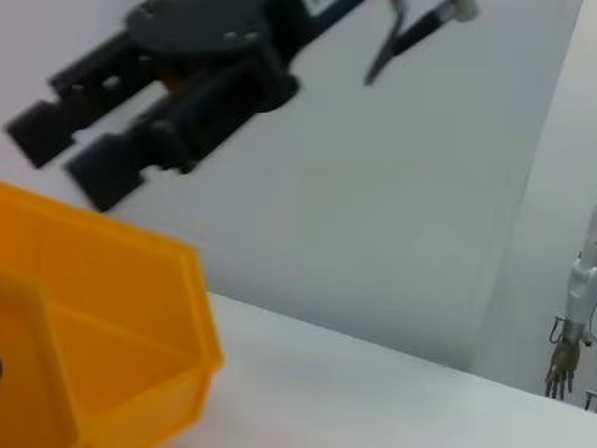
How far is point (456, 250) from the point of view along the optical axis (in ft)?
2.71

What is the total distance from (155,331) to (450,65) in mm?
421

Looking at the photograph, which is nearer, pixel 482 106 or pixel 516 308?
pixel 482 106

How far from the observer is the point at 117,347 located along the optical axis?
1.719 feet

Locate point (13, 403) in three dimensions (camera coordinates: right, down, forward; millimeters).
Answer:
(-127, 81, 403)

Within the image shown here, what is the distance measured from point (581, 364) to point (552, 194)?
1.637 feet

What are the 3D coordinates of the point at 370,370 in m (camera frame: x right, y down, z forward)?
(0.061, 0.125, 0.743)

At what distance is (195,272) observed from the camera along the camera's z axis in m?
0.51

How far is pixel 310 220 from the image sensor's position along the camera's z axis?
857mm

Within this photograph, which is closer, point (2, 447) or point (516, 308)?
point (2, 447)

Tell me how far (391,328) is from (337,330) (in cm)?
5.4

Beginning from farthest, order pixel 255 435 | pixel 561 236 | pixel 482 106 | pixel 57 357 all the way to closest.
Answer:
pixel 561 236, pixel 482 106, pixel 255 435, pixel 57 357

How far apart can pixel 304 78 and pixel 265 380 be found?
1.029 feet

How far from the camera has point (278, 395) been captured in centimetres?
64.3

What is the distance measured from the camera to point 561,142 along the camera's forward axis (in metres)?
2.52

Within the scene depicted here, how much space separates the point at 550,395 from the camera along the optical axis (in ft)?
8.23

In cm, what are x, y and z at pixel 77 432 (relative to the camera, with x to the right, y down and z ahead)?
(-9.5, 9.1, 38.8)

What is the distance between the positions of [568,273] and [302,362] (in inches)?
77.77

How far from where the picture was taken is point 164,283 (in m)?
0.51

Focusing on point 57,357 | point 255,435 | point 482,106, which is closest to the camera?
point 57,357

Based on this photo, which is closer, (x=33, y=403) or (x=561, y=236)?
(x=33, y=403)

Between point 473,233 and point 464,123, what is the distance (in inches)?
4.05

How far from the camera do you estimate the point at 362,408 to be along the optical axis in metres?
0.66
